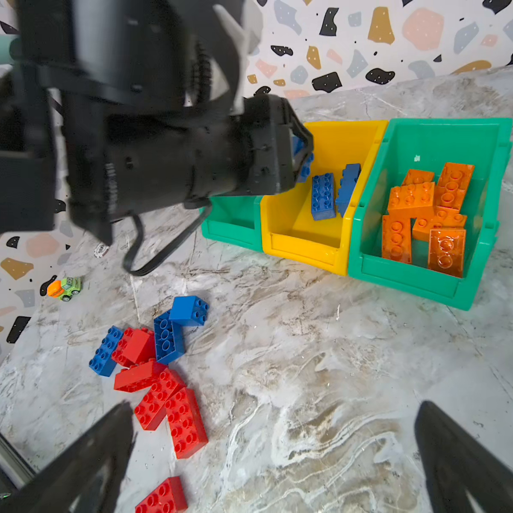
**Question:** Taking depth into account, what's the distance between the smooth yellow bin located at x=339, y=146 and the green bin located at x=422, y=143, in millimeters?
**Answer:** Around 107 mm.

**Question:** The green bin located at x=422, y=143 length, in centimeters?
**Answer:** Around 18.2 cm.

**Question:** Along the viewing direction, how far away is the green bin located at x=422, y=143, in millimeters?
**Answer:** Around 343 mm.

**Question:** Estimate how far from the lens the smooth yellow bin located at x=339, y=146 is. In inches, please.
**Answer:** Around 15.9 in.

